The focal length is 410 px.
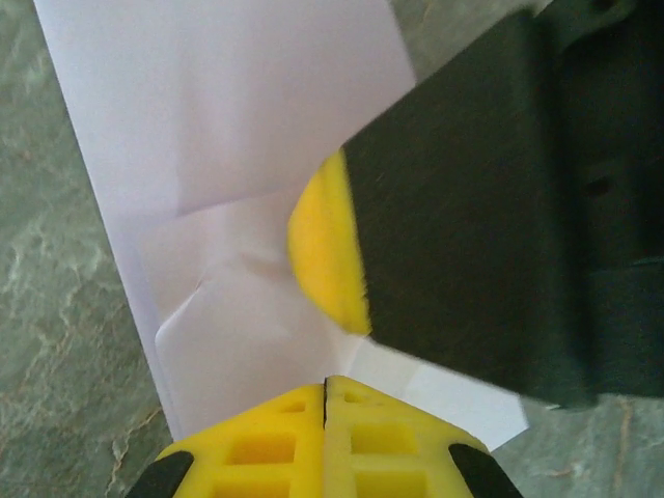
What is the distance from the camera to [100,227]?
0.296 ft

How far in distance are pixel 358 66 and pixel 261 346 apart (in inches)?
3.36

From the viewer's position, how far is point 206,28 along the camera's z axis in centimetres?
10.5

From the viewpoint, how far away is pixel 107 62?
95 mm

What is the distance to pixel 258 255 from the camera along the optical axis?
10.3cm

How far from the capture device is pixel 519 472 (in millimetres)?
127

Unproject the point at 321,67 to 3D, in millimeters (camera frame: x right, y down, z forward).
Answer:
(-2, -52, 117)

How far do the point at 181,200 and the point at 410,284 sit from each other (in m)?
0.060

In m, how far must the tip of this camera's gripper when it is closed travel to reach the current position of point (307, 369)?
0.013

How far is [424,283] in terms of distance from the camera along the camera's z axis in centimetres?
6.5

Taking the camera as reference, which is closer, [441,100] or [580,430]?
[441,100]

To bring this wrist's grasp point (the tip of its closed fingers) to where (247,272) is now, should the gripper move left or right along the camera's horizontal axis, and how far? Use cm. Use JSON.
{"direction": "left", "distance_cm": 2.1}

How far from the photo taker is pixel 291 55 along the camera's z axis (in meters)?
0.114

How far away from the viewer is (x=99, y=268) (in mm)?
89

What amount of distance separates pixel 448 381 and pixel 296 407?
0.061 m

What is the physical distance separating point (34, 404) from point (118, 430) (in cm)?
1.7

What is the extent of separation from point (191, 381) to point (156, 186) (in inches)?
1.82

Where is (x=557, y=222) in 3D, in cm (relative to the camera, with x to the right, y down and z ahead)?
(3.1, -0.4, 5.5)

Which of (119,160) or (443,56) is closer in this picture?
(119,160)

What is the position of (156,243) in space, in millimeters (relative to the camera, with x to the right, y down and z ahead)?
(-40, -2, 94)

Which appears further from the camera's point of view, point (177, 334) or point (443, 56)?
point (443, 56)

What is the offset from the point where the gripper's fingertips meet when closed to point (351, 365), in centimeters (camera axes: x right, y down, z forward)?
(0.5, -0.4, 1.6)

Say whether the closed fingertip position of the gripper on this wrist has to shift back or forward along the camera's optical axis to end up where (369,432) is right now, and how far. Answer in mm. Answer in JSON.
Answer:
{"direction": "back", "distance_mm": 23}

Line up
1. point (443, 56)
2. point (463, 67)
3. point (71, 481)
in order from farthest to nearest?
point (443, 56) > point (71, 481) > point (463, 67)

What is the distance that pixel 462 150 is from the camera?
0.060 meters

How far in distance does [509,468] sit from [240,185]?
0.387 feet

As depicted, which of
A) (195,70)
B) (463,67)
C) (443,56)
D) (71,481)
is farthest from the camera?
(443,56)
